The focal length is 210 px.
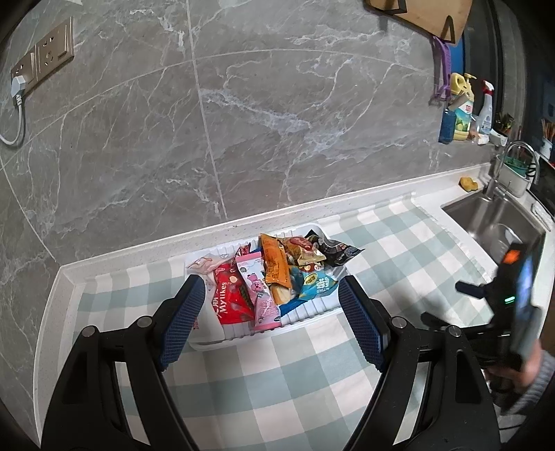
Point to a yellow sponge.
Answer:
[468,183]

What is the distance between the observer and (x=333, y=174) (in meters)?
0.49

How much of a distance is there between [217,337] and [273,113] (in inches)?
15.58

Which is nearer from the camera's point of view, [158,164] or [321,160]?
[158,164]

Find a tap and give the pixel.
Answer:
[492,187]

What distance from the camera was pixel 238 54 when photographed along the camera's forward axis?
0.27 m

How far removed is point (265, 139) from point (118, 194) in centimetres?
31.5

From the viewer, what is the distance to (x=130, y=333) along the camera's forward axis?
2.48 inches

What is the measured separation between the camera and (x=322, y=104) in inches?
14.57

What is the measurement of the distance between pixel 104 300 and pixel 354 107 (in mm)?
731

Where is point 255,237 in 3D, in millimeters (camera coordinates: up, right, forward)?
(-29, -35, 480)

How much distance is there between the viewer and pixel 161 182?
0.37 metres

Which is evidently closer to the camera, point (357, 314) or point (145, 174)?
point (357, 314)

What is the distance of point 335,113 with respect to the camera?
0.39 metres

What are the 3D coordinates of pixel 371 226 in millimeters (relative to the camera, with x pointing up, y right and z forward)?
(-7, 266, 525)

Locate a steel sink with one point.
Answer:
[496,222]

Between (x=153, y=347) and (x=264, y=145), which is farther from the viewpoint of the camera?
(x=264, y=145)

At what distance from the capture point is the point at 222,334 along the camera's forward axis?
0.30m

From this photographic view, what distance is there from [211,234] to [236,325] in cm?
20.9

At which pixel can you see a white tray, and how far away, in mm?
(312,310), 363 mm

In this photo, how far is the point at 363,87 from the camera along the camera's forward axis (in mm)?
363
